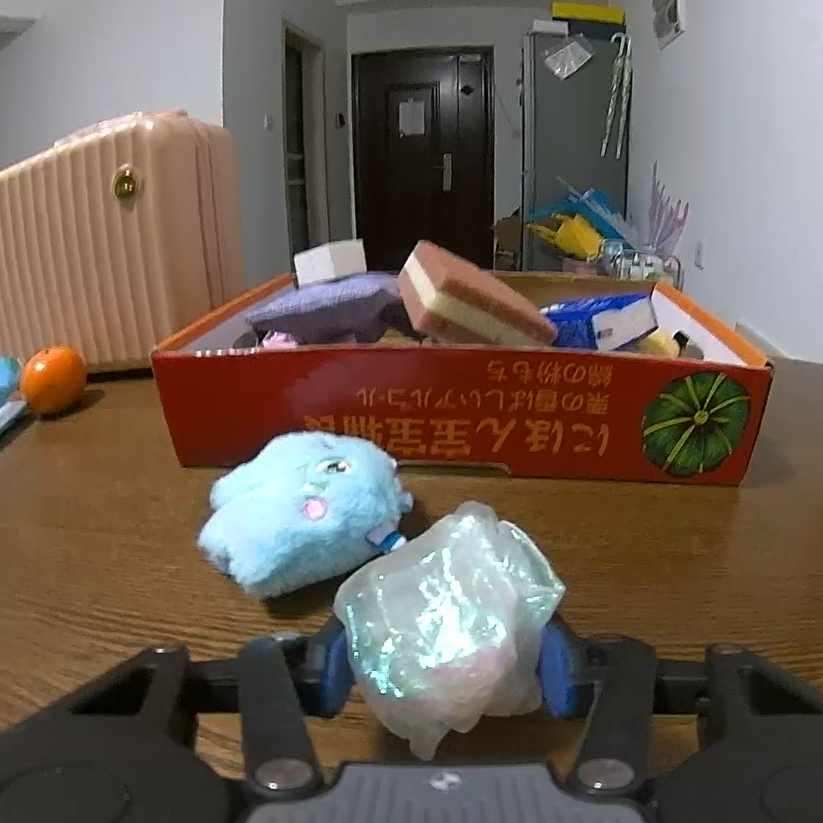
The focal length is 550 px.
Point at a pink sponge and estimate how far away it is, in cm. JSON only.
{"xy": [472, 308], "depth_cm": 26.0}
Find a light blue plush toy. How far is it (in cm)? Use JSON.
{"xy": [303, 514], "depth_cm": 19.9}
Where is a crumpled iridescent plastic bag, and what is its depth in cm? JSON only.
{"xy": [450, 624], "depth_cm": 11.8}
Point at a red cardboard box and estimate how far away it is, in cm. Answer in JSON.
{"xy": [461, 418], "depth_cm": 26.7}
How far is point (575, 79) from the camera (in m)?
2.219
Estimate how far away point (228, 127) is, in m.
2.144
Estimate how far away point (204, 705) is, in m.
0.086
